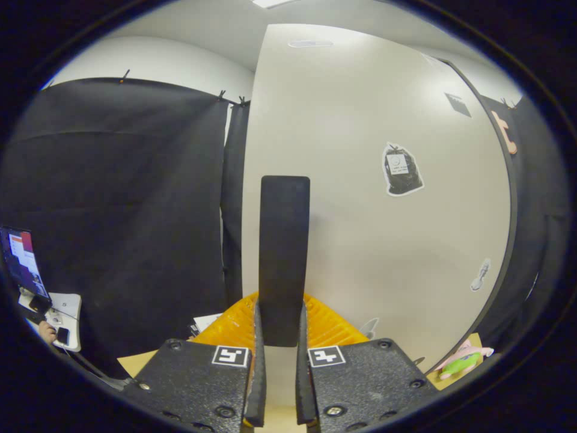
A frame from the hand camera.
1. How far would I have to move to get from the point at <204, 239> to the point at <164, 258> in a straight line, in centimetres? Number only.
15.2
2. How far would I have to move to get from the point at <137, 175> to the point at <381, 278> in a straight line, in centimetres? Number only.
57.1
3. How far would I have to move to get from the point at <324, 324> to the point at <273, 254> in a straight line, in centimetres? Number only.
6.1
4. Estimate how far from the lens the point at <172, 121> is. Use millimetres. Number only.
458
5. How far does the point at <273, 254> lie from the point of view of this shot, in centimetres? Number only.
12.4
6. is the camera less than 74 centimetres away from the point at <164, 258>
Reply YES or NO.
YES
